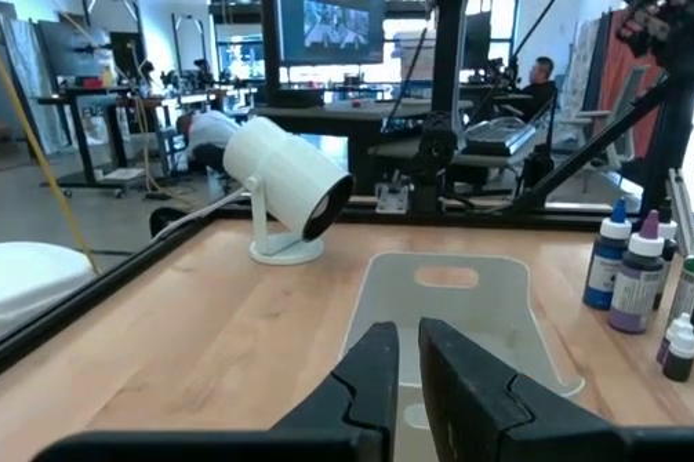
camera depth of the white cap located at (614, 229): 45.4 cm
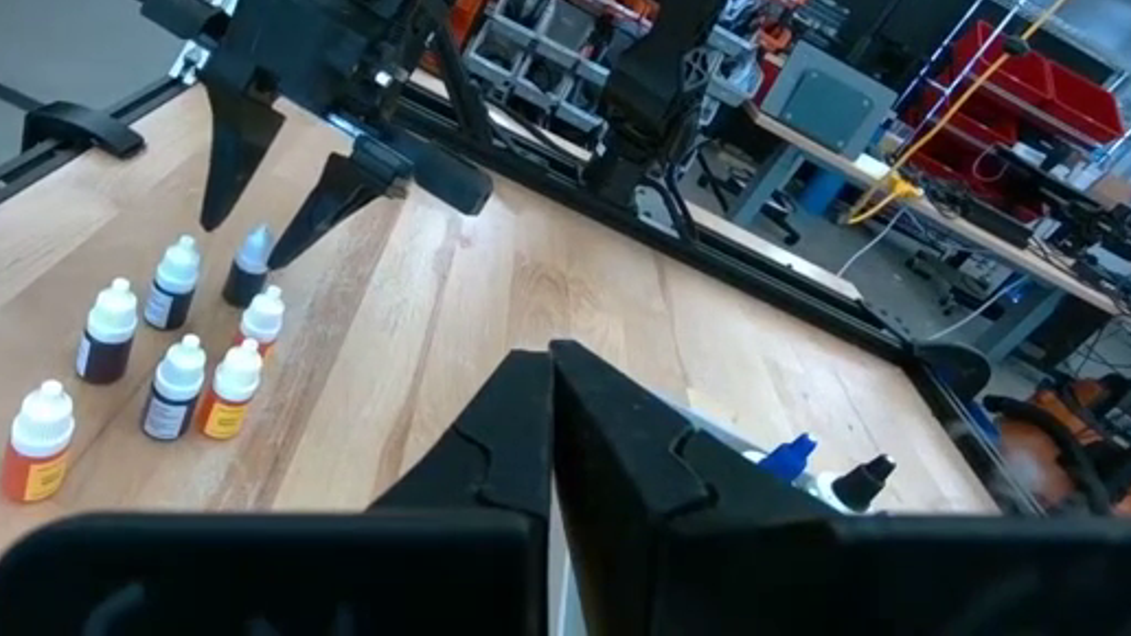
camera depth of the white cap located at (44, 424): 22.8 cm
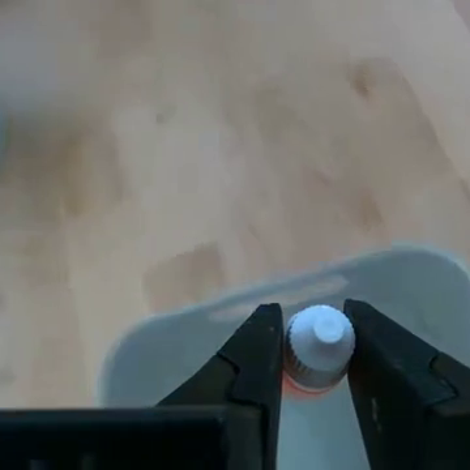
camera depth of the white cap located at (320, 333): 8.6 cm
